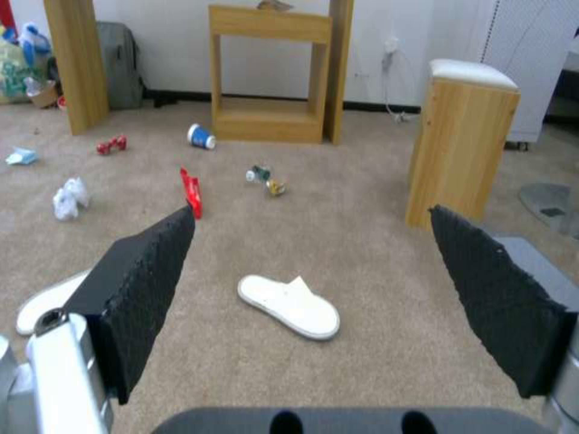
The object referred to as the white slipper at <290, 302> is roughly 25.1 cm long.
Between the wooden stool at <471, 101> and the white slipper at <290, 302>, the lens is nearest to the white slipper.
